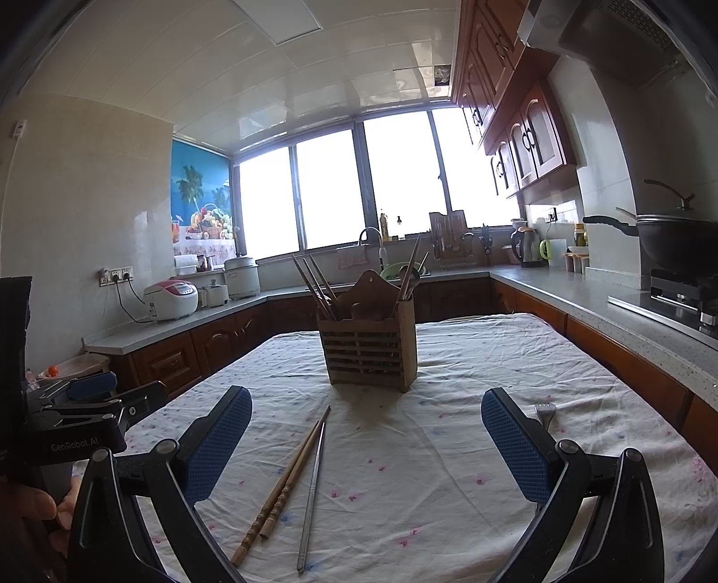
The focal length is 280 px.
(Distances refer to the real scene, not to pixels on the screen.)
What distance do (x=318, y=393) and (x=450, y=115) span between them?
2551 mm

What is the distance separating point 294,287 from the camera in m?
2.157

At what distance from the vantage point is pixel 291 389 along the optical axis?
0.461 meters

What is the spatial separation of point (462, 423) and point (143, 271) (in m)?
1.867

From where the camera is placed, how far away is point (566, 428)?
230 mm

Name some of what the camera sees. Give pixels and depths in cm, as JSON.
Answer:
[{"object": "metal fork", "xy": [545, 411], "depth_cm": 26.1}, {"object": "thin metal chopstick", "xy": [312, 488], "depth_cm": 22.6}, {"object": "slatted wooden utensil holder", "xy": [368, 354], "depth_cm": 43.0}]

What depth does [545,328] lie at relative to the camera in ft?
1.825

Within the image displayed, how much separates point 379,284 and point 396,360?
5.24 inches

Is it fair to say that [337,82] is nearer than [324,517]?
No

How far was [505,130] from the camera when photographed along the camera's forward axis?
126.9cm

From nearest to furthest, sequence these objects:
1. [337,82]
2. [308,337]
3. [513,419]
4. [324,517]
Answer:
[513,419]
[324,517]
[308,337]
[337,82]

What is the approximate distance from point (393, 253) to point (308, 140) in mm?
1411

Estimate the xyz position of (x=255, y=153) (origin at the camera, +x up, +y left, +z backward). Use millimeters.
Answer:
(1588, 1120, -2353)

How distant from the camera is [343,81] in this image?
152.4 cm

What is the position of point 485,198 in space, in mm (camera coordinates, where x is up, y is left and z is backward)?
(922, -1017, -2041)

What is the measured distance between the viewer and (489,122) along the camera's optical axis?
1249mm

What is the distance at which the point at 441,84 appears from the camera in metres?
1.602

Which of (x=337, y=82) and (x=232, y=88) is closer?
(x=232, y=88)
